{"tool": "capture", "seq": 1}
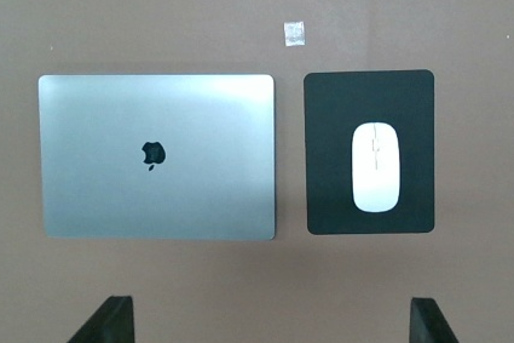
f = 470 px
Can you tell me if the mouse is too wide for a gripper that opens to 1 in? yes
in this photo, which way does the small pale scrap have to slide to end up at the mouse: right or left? right
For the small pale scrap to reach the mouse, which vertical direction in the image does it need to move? down
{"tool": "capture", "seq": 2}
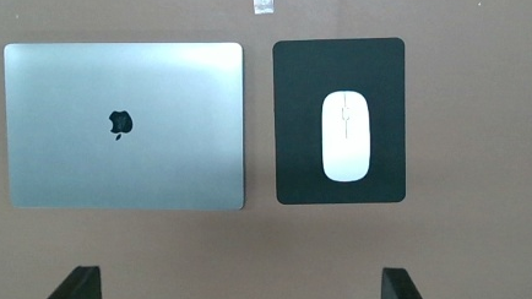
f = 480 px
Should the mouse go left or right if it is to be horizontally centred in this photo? left
